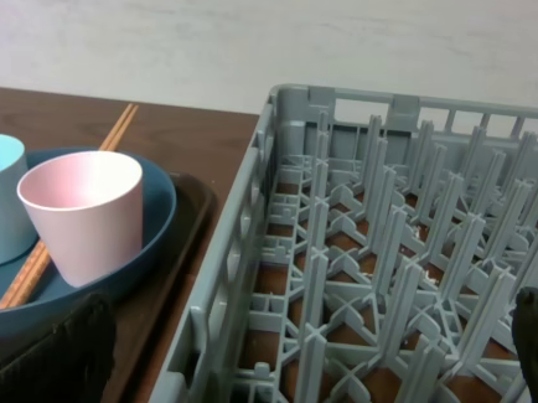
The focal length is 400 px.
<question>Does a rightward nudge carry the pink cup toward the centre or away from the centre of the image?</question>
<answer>toward the centre</answer>
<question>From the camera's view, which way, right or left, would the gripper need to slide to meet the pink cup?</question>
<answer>left</answer>
